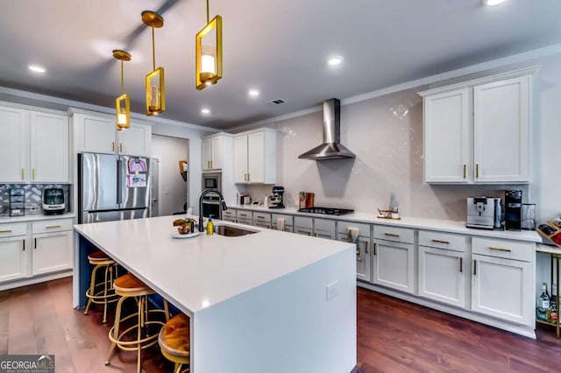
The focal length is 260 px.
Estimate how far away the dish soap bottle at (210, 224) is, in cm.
228.9
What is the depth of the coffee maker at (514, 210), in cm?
237.9
